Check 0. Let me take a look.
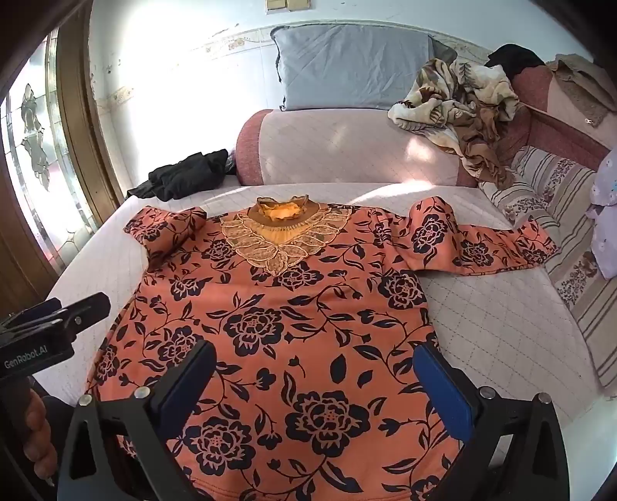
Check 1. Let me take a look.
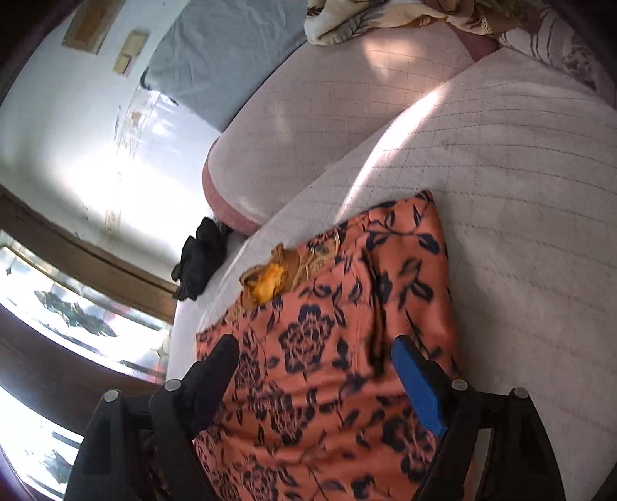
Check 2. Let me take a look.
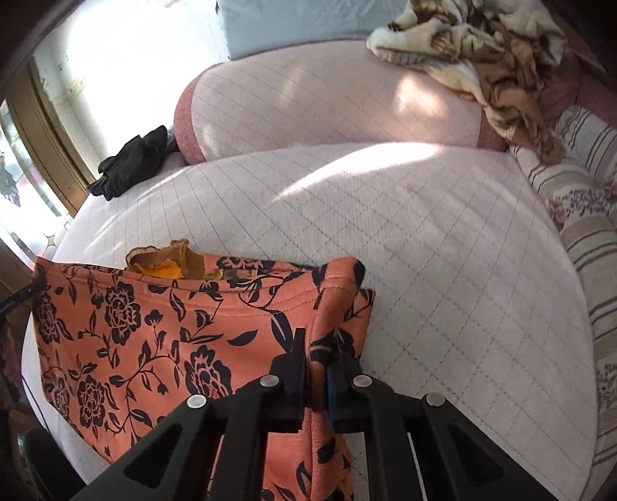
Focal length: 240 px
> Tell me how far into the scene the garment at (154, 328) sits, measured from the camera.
~19.3cm.
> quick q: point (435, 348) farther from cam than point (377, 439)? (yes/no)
Yes.
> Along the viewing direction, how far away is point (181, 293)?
~21.5cm.
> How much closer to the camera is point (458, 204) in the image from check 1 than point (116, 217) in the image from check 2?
20.8cm.
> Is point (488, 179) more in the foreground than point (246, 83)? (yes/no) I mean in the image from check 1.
Yes.
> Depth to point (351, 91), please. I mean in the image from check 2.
~34.3cm.
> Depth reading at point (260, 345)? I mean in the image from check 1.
~29.1cm.
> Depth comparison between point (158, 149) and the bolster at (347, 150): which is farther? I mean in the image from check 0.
Point (158, 149).
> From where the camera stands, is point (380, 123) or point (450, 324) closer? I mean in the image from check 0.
Point (450, 324).
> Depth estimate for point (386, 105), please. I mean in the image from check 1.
~33.8cm.
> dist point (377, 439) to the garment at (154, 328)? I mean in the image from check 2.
~22.6cm.
